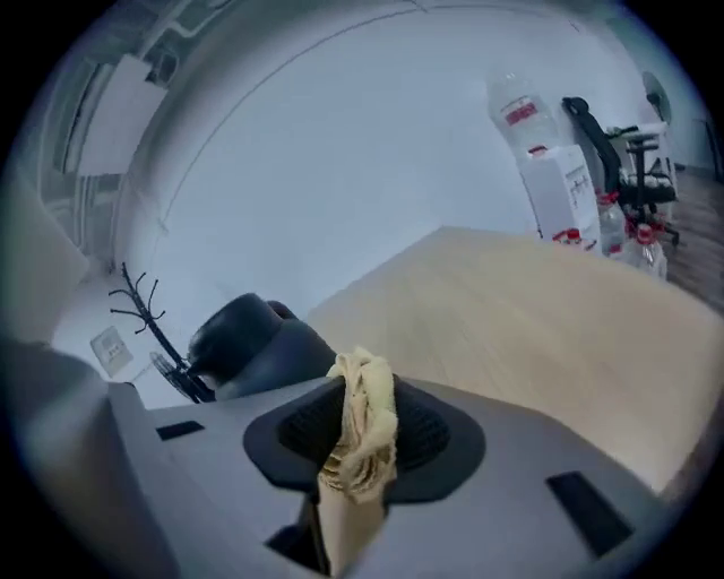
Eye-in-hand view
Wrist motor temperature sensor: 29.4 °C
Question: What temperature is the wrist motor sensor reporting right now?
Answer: The wrist motor temperature sensor reads 29.4 °C.

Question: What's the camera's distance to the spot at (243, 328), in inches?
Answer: 5.4

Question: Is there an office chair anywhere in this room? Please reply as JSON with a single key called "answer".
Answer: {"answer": "yes"}

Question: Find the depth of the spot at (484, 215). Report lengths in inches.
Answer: 33.5

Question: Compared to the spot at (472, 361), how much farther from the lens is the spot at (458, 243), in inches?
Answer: 14.2

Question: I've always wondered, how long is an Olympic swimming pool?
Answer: 50 metres

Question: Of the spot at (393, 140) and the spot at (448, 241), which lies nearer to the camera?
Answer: spot at (448, 241)

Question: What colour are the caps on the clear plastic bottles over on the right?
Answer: The caps are red.

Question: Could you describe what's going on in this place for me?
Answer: A gripper holds a crumpled, soft-looking pale yellow item above a light wooden surface in a white-walled room. On the right there are large clear water bottles, a white cabinet-like unit with a big bottle on top, and a black office chair. On the left are a rounded black object and a dark stand with branching hooks.

